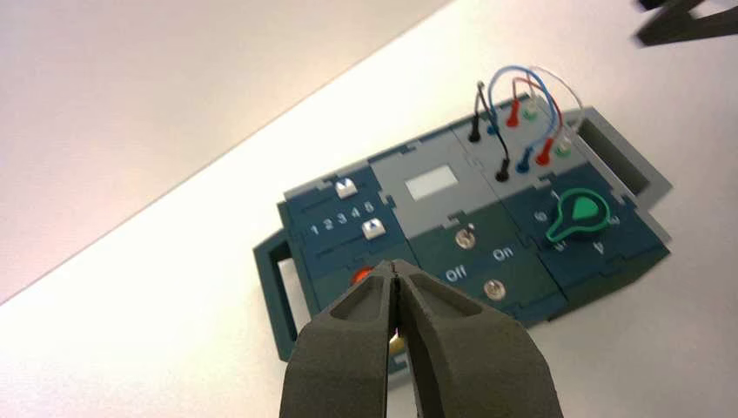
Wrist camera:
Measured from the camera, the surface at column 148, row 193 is 52.1 centimeters away.
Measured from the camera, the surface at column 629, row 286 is 39.0 centimeters away.
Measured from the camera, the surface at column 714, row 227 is 40.6 centimeters away.
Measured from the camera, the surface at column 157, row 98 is 44.7 centimeters away.
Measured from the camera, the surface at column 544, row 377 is 7.0 centimeters away.
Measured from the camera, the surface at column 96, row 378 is 42.7 centimeters away.
